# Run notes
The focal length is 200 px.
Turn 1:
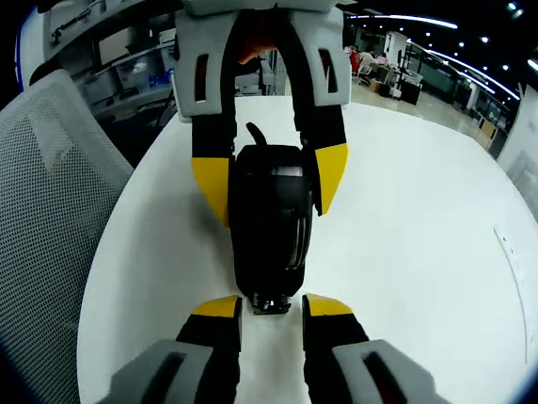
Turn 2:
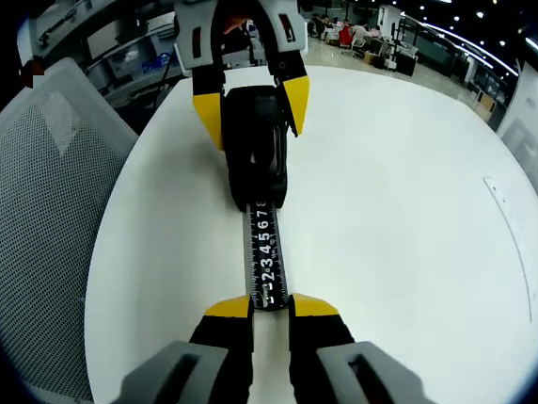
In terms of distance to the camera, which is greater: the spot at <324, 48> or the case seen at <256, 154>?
The spot at <324, 48>
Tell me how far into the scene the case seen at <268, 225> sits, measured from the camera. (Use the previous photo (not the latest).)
101 millimetres
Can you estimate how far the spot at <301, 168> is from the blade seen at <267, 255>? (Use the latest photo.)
104 millimetres
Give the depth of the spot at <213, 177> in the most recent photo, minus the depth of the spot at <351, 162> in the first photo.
-63 millimetres
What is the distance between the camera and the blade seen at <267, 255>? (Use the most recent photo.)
135 millimetres
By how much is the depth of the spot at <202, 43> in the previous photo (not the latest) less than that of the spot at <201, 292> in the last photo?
54 millimetres
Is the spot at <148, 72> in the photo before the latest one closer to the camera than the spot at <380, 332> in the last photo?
Nope
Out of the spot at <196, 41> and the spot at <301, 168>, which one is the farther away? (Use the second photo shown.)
The spot at <301, 168>
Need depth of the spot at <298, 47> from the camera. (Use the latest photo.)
113 millimetres
